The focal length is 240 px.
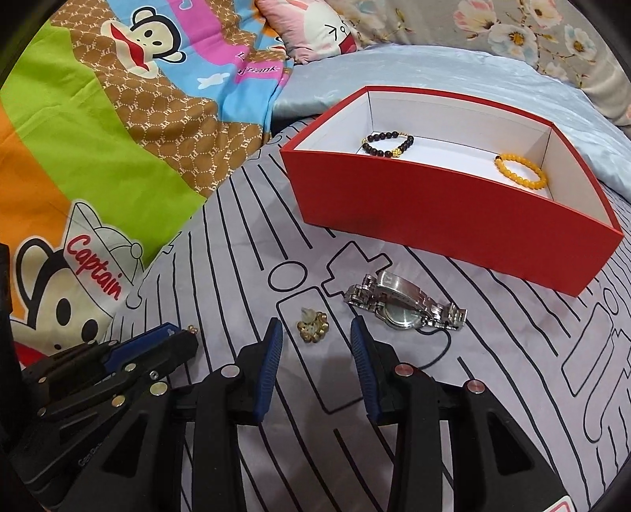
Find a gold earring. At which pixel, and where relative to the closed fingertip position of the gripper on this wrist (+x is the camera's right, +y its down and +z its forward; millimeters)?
(312, 329), offset (-3, 0, 5)

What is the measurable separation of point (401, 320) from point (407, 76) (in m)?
0.44

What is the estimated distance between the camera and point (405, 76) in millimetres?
327

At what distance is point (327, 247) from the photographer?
0.564 ft

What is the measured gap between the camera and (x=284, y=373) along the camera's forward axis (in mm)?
125

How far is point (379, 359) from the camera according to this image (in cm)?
8.5

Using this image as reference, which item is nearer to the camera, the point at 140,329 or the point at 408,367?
the point at 408,367

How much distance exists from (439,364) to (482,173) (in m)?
0.19

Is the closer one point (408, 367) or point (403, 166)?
point (408, 367)

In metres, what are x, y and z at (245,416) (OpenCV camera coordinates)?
(-0.022, 0.047, 0.064)

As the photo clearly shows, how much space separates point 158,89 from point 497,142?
1.534 feet

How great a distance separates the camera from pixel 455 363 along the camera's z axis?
0.352 feet

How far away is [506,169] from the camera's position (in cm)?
17.9

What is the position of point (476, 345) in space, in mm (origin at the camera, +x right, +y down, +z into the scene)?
(88, 44, 108)

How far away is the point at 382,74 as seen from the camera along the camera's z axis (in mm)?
348

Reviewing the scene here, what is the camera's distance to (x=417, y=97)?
0.21 metres

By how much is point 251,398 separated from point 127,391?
6.2cm

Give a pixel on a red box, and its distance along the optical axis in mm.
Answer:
[454, 221], 120 mm

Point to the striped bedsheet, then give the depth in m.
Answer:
(245, 244), 0.189 m

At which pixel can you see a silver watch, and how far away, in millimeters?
(406, 305), 130 millimeters

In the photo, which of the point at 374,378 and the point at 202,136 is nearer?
the point at 374,378
